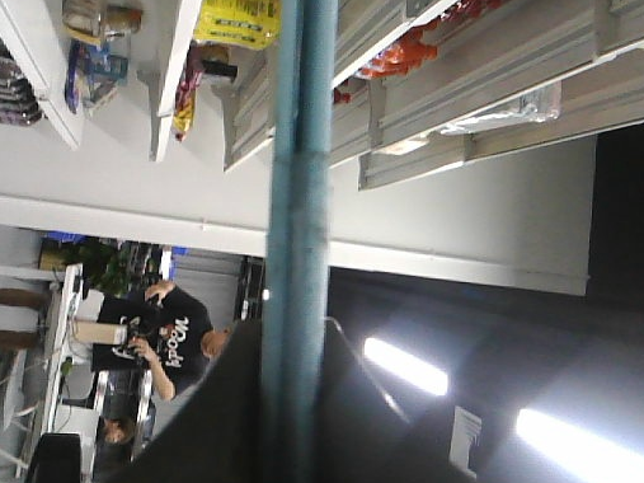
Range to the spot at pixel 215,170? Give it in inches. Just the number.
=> 104.8
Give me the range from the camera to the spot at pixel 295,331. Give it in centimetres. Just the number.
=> 8.9
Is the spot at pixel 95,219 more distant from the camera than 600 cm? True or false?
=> False.
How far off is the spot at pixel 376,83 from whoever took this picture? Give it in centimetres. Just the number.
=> 175.9
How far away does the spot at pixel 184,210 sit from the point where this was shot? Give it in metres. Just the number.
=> 2.626
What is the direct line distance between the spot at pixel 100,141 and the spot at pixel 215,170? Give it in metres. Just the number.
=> 0.482
